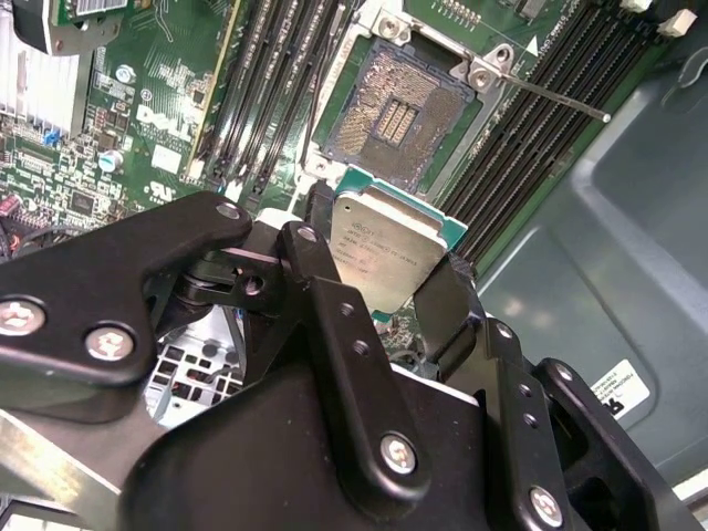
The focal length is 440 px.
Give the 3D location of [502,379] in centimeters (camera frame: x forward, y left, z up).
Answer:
(9.7, -3.3, -2.6)

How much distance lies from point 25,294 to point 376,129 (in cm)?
17.1

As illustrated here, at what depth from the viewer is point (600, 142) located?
0.695ft

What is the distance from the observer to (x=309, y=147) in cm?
21.4

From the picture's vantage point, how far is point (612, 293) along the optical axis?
0.171 metres

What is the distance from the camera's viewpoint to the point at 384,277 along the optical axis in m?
0.160

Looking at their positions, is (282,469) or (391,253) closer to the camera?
(282,469)

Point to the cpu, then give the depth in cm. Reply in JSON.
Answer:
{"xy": [393, 248], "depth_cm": 15.4}

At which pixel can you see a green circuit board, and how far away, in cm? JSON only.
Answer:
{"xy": [133, 121], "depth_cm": 21.0}

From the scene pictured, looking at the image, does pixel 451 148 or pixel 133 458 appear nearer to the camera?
pixel 133 458

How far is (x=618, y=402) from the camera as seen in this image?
15.1 centimetres

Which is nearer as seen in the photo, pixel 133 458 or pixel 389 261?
pixel 133 458

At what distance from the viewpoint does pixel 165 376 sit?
0.932 ft

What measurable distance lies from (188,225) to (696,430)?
0.150 metres

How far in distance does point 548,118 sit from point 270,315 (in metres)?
0.168

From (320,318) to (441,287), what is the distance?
0.248ft

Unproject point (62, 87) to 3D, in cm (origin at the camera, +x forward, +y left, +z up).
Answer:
(19.3, 12.9, 7.8)

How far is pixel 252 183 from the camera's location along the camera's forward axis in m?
0.223

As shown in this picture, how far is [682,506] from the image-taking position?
88mm
